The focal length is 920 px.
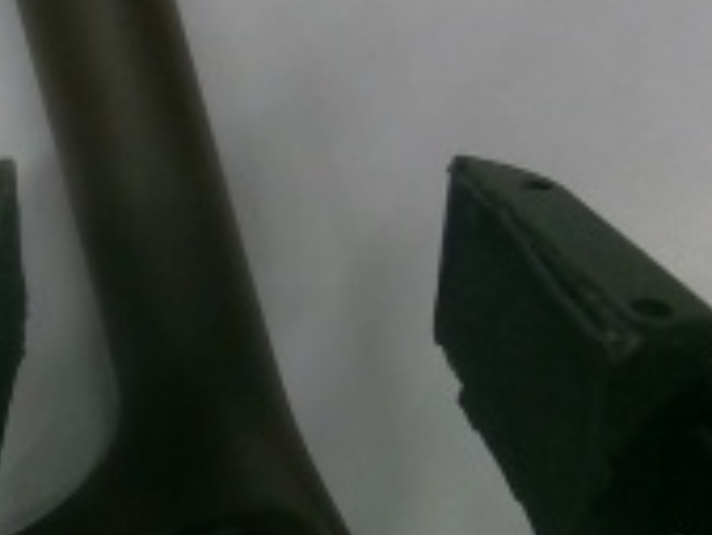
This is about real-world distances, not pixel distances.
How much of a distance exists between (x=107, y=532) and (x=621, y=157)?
0.297ft

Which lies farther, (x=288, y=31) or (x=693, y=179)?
(x=693, y=179)

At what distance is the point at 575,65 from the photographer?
0.466ft

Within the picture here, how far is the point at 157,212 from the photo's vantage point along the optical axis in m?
0.10

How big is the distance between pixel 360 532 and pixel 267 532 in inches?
0.87

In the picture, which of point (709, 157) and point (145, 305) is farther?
point (709, 157)

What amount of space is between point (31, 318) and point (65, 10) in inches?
1.65

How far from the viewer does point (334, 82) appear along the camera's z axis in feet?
0.42

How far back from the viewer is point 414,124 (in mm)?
132

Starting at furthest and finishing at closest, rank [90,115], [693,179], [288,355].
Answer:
[693,179], [288,355], [90,115]

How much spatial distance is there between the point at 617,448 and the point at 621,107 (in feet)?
0.26

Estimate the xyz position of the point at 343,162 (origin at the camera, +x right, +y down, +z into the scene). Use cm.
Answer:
(-0.2, -1.4, 12.7)

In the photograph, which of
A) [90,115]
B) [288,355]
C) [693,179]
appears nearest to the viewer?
[90,115]

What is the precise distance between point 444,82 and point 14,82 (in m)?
0.06

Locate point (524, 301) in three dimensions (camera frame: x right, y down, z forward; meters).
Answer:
(0.014, 0.003, 0.086)

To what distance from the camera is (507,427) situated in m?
0.09

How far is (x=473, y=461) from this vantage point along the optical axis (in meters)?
0.13

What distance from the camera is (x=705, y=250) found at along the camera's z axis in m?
0.15

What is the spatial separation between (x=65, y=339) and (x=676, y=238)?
0.296 feet

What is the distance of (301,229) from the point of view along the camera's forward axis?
125mm

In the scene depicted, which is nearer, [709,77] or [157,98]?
[157,98]

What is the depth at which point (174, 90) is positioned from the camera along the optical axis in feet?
0.32

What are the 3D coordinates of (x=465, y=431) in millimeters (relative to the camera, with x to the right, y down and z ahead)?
(14, 22, 134)
